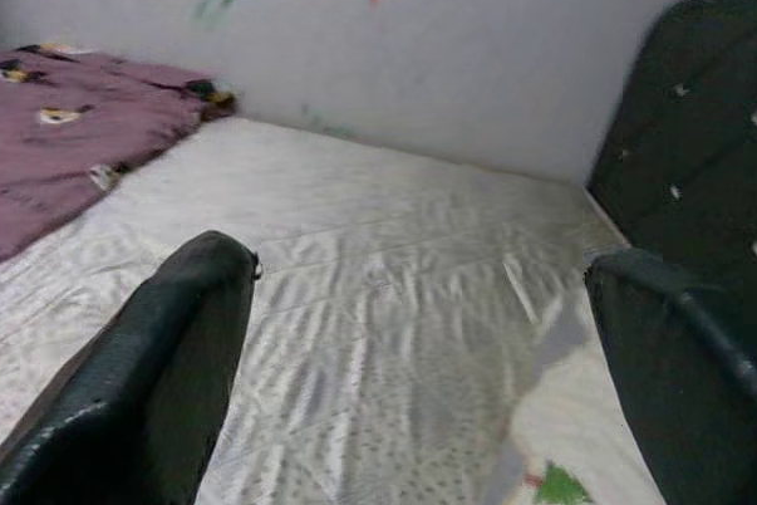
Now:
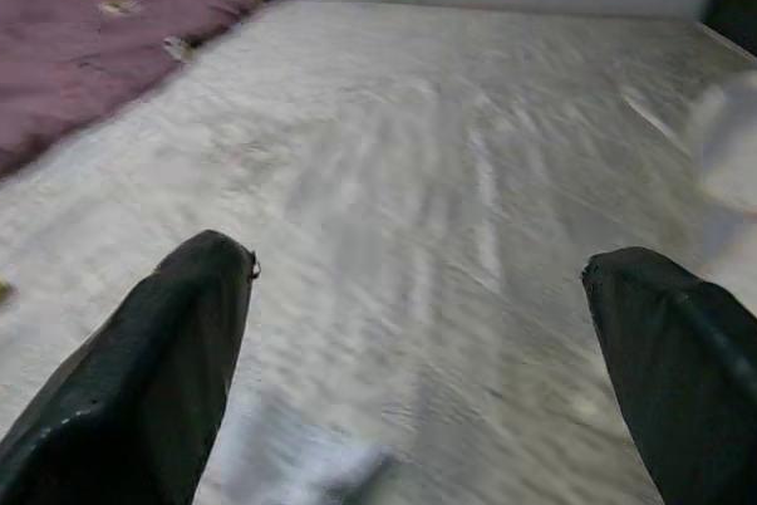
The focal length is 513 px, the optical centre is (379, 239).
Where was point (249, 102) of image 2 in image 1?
[159, 248]
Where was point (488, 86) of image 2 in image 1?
[387, 246]
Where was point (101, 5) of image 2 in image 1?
[40, 115]
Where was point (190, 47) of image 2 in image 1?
[117, 174]
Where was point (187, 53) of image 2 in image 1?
[113, 182]
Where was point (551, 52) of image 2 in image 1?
[453, 210]
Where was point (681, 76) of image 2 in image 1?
[557, 249]
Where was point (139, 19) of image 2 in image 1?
[74, 138]
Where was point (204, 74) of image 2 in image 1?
[123, 208]
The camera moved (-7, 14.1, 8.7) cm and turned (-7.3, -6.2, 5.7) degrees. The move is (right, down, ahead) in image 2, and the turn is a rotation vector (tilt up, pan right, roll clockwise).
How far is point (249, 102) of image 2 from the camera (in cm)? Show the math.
Match in image 1: (159, 248)
Lens distortion: small
Corrected for the turn = (159, 248) rotated by (7.3, 6.2, -5.7) degrees = (220, 202)
Shift in y = 202 - 102 = 100 px
Pixels from centre = 202 - 239 = -37 px
Depth = (focal length · move down - pixels from centre · move ahead) / shift = (513 · 14.1 - (-37) · 8.7) / 100 = (7233.3 - (-321.9)) / 100 = 7555.2 / 100 = 75.6 cm
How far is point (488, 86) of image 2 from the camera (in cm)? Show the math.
Match in image 1: (387, 246)
Lens distortion: small
Corrected for the turn = (387, 246) rotated by (7.3, 6.2, -5.7) degrees = (440, 177)
Shift in y = 177 - 86 = 91 px
Pixels from centre = 177 - 239 = -62 px
Depth = (focal length · move down - pixels from centre · move ahead) / shift = (513 · 14.1 - (-62) · 8.7) / 91 = (7233.3 - (-539.4)) / 91 = 7772.7 / 91 = 85.4 cm
